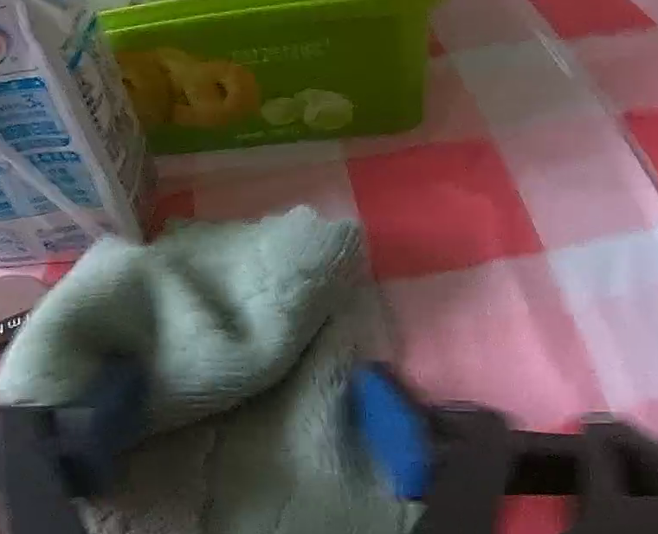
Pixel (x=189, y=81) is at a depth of 8.5in.
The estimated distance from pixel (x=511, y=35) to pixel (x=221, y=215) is 6.2in.
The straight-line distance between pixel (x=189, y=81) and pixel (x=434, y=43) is 4.6in.
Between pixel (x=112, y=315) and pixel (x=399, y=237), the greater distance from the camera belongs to pixel (x=399, y=237).
